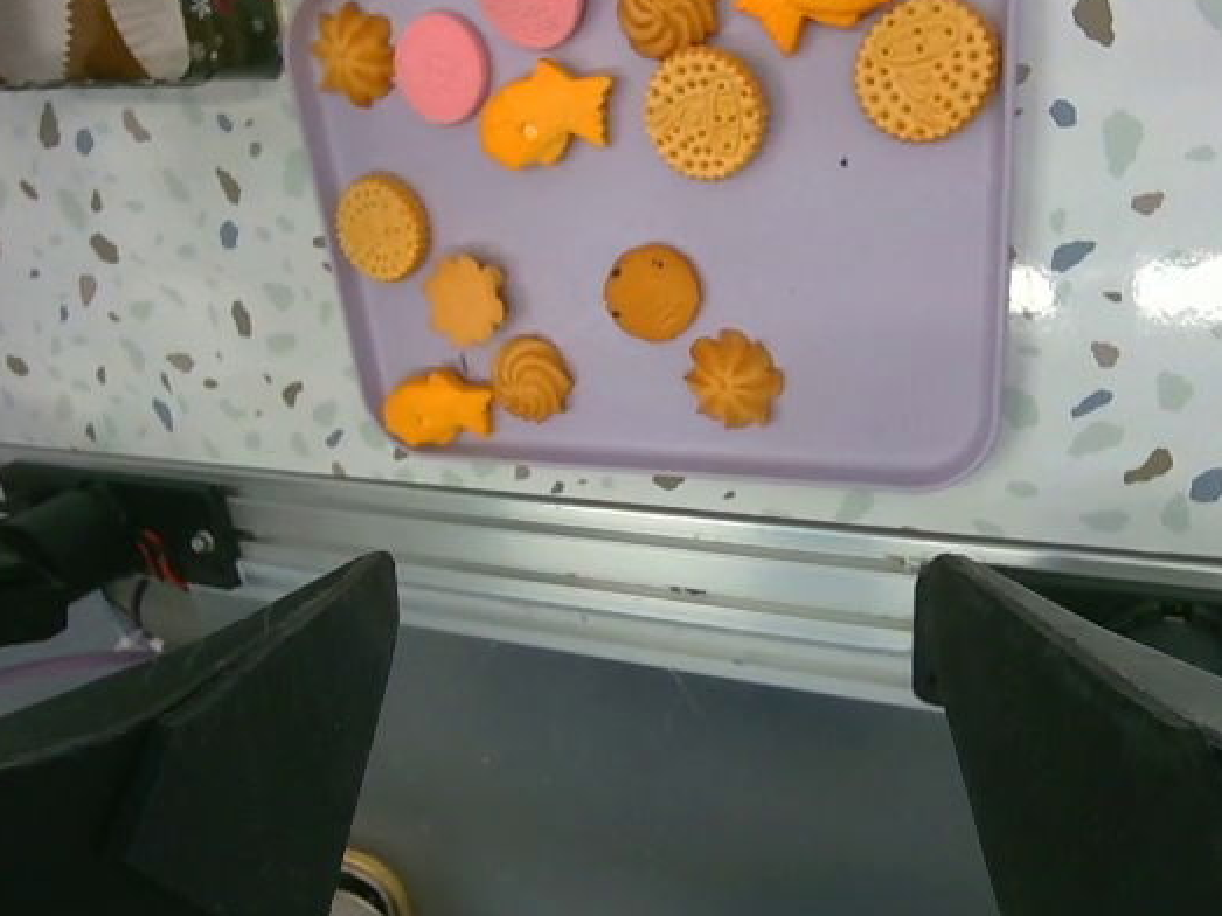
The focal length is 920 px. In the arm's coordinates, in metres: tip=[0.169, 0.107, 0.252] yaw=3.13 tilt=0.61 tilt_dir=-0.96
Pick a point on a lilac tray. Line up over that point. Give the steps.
Lilac tray: pixel (849, 251)
Spot straight below the gripper: (901, 293)
Error right in the picture ≈ -0.021 m
Error up in the picture ≈ 0.015 m
Picture right, in the arm's axes = (cos(yaw), sin(yaw)) = (cos(3.13), sin(3.13)) = (-1.000, 0.012)
Picture up, in the arm's axes = (-sin(yaw), cos(yaw)) = (-0.012, -1.000)
Move = error right * picture right + error up * picture up = -0.021 * (-1.000, 0.012) + 0.015 * (-0.012, -1.000) = (0.021, -0.015) m
New position = tip + move = (0.169, 0.107) + (0.021, -0.015) = (0.190, 0.092) m
Distance to move = sqrt(0.021^2 + (-0.015)^2) = 0.026 m
Already lined up (within 0.02 m)? 0.026 >= 0.02, so no
